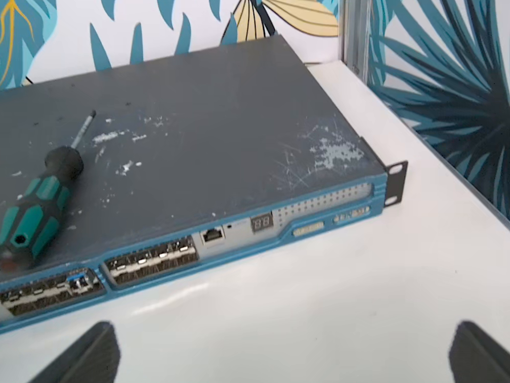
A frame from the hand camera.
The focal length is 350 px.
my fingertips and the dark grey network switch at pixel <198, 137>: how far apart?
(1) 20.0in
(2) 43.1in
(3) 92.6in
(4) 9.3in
4
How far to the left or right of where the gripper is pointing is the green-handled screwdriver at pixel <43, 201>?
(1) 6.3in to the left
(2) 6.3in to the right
1
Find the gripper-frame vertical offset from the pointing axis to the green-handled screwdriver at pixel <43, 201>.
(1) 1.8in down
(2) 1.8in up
1
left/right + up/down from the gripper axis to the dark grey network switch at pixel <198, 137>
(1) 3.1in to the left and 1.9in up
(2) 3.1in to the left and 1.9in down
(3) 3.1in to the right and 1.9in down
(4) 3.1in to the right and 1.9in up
2
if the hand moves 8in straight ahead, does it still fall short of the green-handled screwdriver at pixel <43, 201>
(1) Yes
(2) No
2
